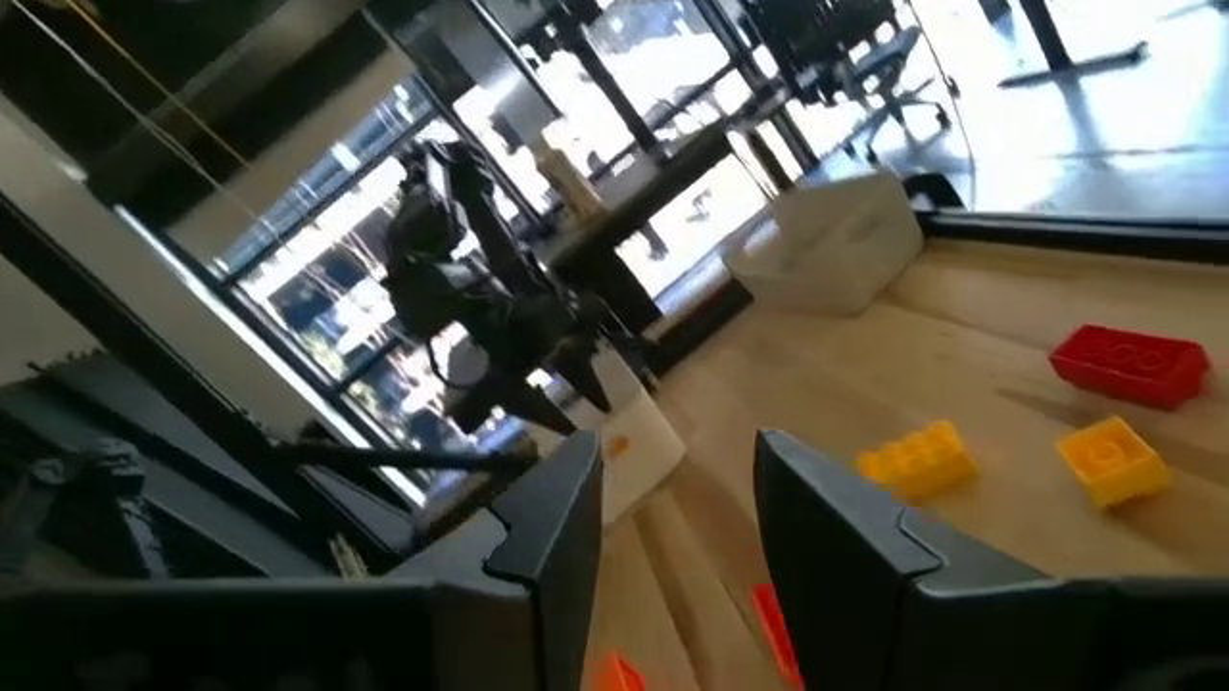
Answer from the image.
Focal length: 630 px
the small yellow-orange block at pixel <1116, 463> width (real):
3.6 centimetres
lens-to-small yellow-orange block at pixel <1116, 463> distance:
29.5 centimetres
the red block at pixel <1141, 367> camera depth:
32.7 centimetres
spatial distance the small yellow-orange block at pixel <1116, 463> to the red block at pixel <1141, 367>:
6.7 centimetres
